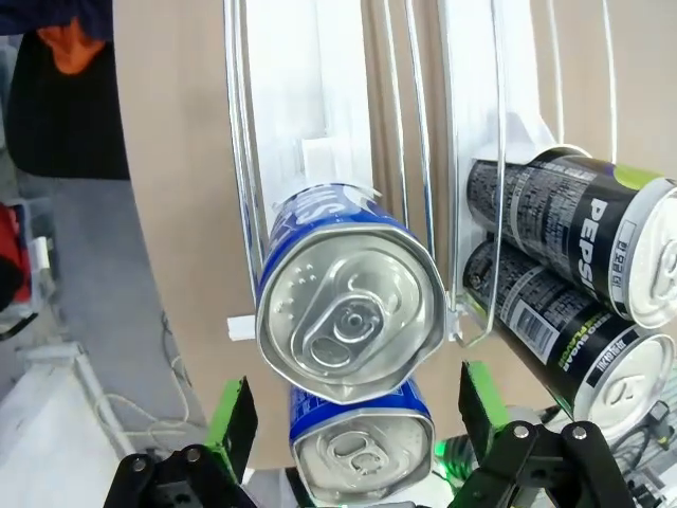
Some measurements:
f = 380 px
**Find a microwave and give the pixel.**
I don't see a microwave.

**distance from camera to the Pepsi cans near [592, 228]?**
Seen from the camera, the Pepsi cans near [592, 228] lies at a depth of 116mm.

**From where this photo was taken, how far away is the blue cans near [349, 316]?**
Relative to the camera, the blue cans near [349, 316] sits at a depth of 94mm.

